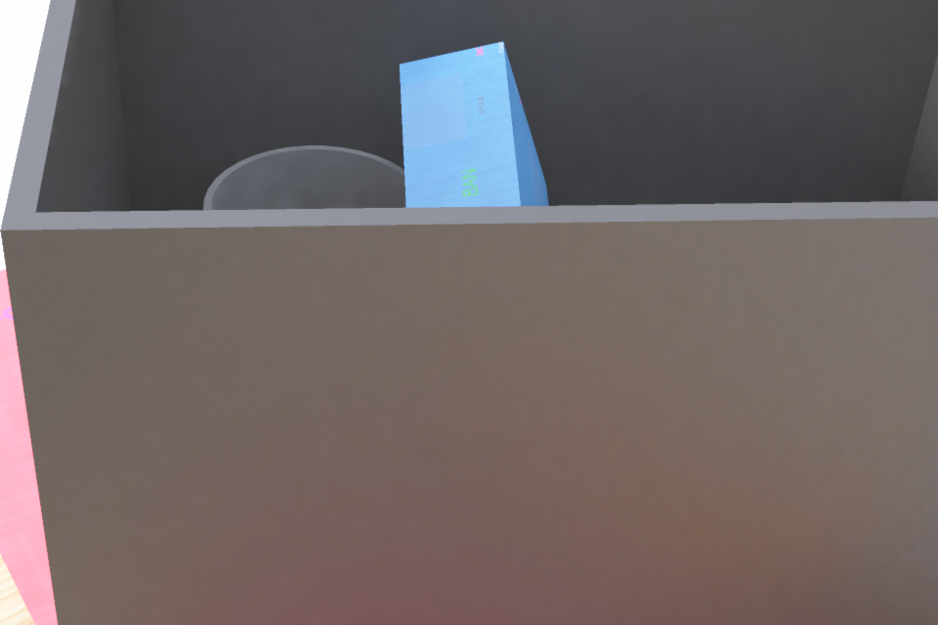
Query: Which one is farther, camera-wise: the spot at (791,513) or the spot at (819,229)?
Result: the spot at (791,513)
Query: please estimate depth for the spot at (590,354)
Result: 48.0 centimetres
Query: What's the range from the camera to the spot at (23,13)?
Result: 277.4 centimetres
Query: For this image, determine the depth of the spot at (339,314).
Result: 46.1 centimetres
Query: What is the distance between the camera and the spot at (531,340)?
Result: 47.4 centimetres
